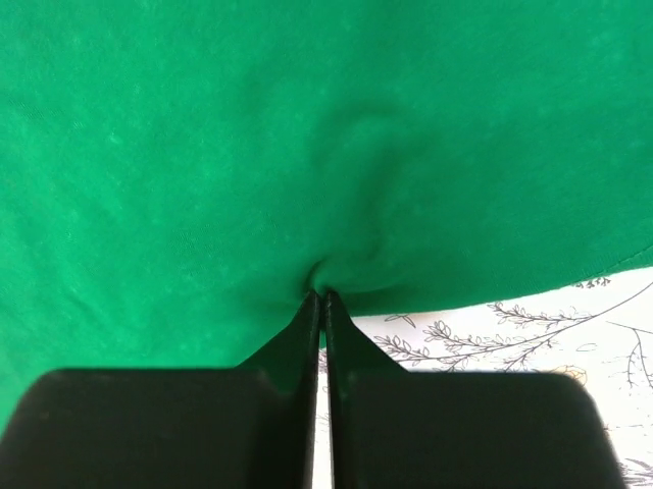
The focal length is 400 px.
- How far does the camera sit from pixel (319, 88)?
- 11.0 cm
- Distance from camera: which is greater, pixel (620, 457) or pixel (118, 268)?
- Pixel (620, 457)
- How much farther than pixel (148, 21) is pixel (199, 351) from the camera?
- 6.0 cm
